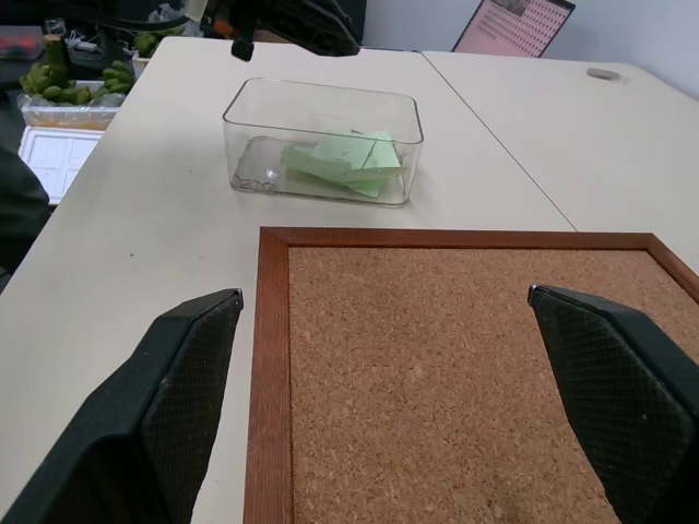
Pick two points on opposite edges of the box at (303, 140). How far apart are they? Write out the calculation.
Physical span ≈ 15.0 cm
Opposite edges: (224, 131), (419, 153)
Span in the image = √((419 − 224)² + (153 − 131)²) = 196 px
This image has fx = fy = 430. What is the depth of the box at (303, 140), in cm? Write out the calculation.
Depth = focal length × physical span ÷ span in the image = 430 × 15.0 ÷ 196 = 32.9 cm
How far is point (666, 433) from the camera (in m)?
0.06
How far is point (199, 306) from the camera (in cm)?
8.4
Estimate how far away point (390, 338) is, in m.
0.22
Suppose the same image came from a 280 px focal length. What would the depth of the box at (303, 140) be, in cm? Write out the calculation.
Depth = focal length × physical span ÷ span in the image = 280 × 15.0 ÷ 196 = 21.4 cm
